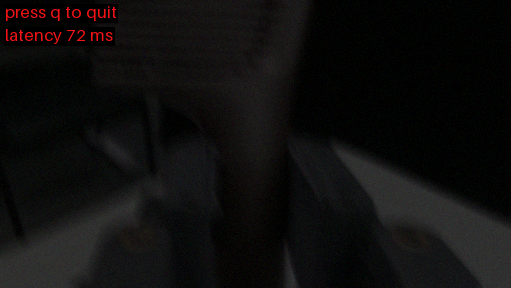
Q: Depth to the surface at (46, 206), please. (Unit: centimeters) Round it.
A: 134 cm
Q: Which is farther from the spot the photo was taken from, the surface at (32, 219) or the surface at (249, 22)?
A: The surface at (32, 219)
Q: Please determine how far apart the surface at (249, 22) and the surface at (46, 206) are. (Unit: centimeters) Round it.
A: 143 cm
